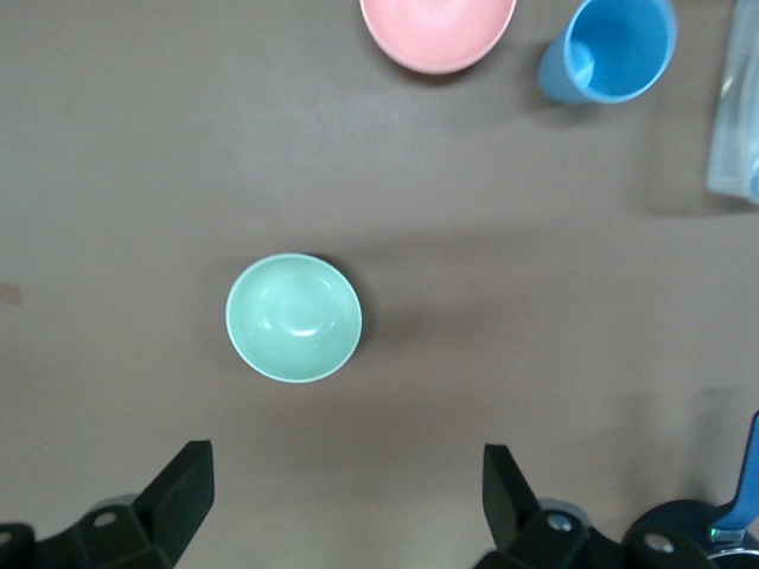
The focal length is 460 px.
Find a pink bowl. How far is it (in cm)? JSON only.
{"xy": [433, 36], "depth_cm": 42.9}
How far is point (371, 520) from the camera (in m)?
0.58
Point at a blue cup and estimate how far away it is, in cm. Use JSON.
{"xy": [614, 46], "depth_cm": 40.7}
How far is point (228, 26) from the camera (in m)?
0.44
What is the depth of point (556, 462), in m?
0.56
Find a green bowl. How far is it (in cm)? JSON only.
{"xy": [293, 308], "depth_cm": 50.1}
